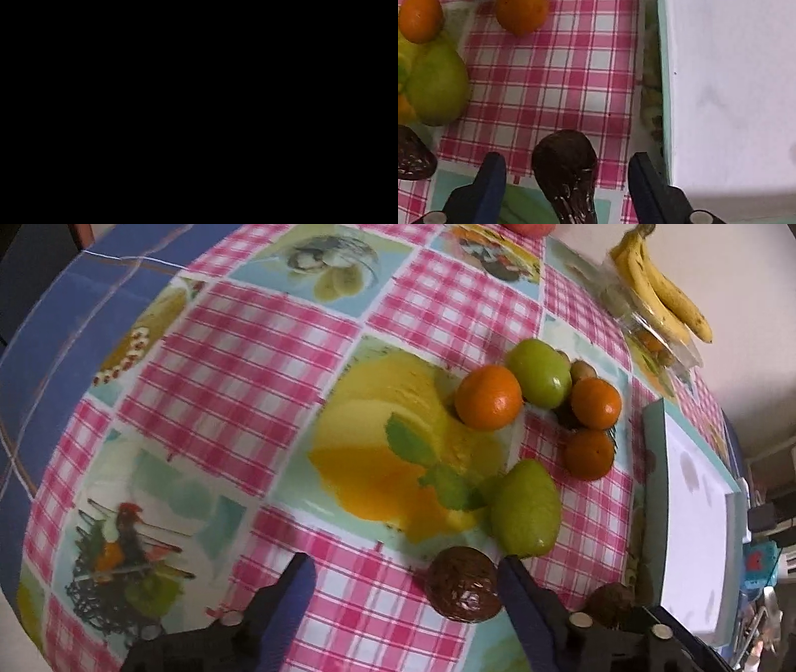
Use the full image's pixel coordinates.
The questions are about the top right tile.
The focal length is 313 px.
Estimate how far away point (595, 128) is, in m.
0.176
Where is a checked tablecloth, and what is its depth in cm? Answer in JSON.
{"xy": [560, 56], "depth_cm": 19.9}
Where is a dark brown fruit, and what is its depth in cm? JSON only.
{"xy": [568, 188], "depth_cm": 13.9}
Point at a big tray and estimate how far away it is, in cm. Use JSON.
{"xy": [666, 36], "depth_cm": 15.2}
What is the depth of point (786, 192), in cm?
13.1
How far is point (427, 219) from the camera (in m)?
0.075
